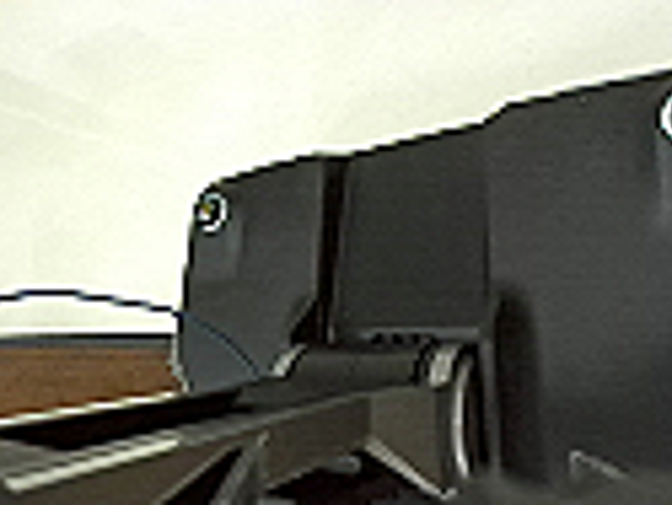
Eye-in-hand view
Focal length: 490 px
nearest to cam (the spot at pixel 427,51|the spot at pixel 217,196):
The spot at pixel 217,196
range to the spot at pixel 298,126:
95.3 centimetres
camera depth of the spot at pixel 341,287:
56.4 centimetres
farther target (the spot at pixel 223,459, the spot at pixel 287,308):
The spot at pixel 287,308
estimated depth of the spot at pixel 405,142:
58.9 centimetres
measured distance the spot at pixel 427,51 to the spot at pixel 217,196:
45.6 centimetres
